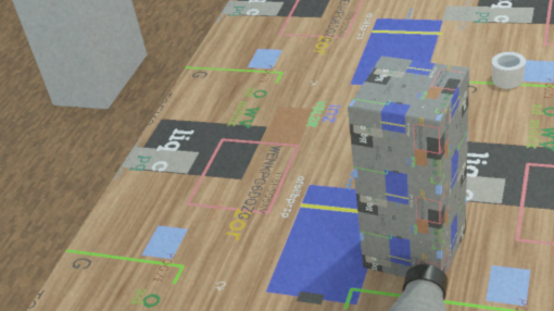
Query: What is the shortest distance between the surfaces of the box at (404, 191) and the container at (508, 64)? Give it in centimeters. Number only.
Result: 19.3
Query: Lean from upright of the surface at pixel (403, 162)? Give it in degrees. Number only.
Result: 0
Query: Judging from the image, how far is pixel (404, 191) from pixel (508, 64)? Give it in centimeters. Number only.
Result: 28.9
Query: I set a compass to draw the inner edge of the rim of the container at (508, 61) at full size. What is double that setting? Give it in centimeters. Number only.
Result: 2.1
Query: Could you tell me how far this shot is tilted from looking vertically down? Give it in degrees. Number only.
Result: 52
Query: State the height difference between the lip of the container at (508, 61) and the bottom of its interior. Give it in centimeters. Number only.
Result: 1.8
